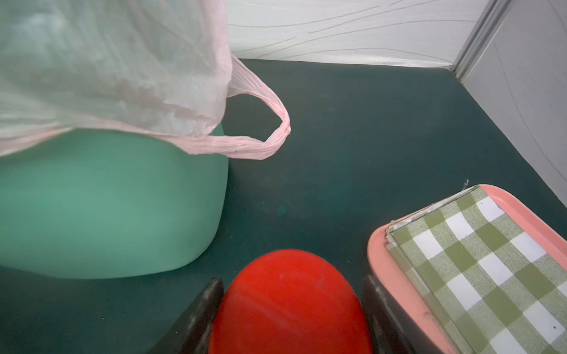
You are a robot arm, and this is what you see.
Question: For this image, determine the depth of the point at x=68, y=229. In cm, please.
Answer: 14.9

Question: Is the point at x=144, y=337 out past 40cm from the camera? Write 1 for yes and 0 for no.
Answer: 0

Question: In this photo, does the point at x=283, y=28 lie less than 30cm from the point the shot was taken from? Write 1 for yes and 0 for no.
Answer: 0

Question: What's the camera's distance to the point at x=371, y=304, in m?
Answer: 0.088

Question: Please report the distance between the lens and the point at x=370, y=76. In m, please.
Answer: 0.467

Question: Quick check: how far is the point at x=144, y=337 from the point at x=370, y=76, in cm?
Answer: 55.3

